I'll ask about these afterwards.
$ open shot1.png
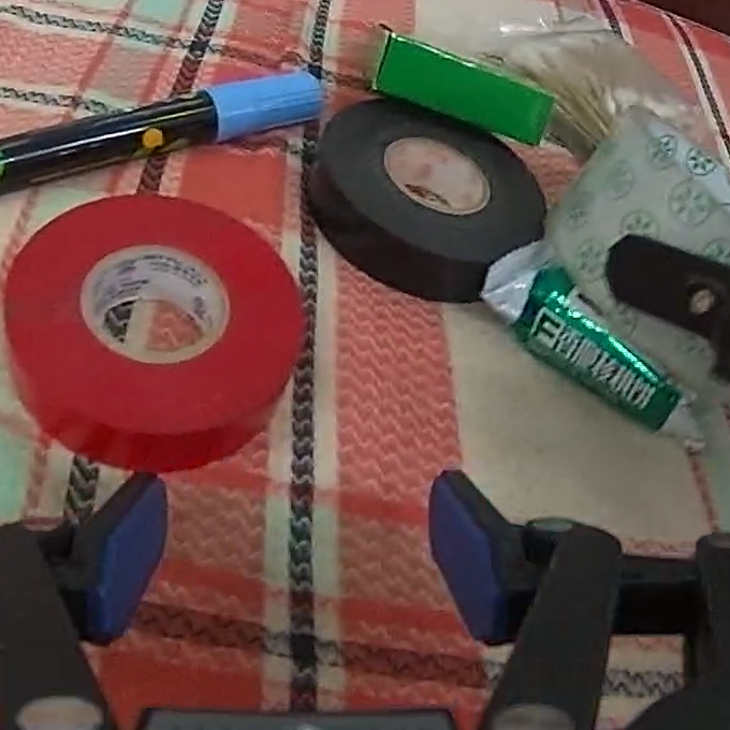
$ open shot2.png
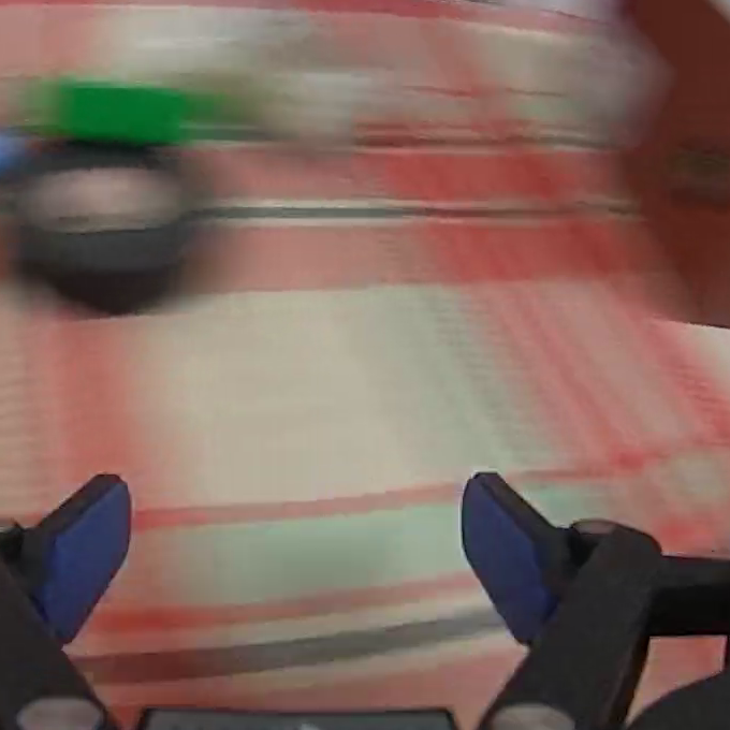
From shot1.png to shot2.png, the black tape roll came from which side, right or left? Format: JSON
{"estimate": "right"}
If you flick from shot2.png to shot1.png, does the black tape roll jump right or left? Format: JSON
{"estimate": "right"}
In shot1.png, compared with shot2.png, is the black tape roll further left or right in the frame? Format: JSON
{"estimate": "right"}
